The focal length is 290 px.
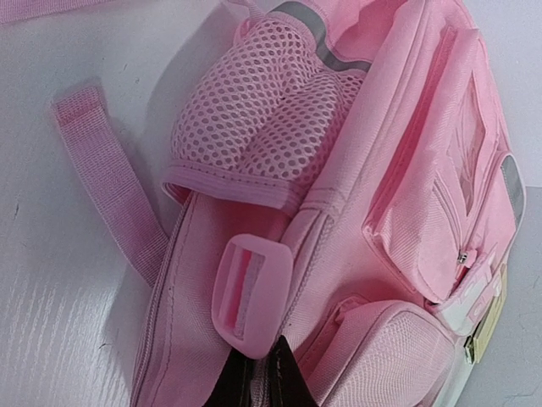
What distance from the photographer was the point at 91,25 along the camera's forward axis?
12.2 centimetres

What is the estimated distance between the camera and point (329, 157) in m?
0.095

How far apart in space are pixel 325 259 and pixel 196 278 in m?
0.045

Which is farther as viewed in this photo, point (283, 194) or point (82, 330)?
point (82, 330)

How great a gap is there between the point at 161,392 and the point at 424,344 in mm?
136

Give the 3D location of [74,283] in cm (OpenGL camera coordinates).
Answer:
(-10.2, -4.6, -12.8)

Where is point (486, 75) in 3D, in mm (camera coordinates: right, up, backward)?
(162, 89, -153)

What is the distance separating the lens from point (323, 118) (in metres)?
0.098

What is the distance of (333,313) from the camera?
0.349ft

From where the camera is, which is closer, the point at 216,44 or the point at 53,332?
the point at 53,332

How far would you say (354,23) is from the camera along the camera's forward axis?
0.120 metres

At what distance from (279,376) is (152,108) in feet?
0.466

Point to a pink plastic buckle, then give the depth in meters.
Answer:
[250,288], 0.079 meters

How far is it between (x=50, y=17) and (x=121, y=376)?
0.216 meters

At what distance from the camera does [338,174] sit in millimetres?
92

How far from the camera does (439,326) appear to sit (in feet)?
0.469

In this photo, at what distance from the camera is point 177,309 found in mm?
95

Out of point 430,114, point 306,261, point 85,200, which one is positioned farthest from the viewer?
point 85,200
